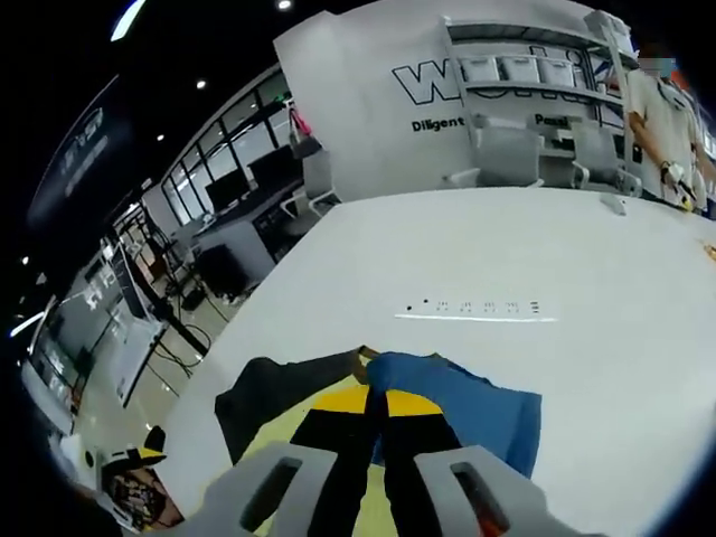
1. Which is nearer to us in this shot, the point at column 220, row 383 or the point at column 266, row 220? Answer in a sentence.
The point at column 220, row 383 sits closer.
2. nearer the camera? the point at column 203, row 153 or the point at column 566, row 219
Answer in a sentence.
The point at column 566, row 219 is the nearer one.
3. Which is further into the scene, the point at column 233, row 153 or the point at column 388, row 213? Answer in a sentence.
The point at column 233, row 153 is further.
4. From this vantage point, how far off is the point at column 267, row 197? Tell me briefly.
About 2.05m.
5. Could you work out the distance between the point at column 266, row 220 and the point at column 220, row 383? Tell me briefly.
1.87m or so.
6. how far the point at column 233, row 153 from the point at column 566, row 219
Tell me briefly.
Around 4.48m.
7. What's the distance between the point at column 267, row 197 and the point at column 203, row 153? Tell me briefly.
Roughly 3.08m in a straight line.
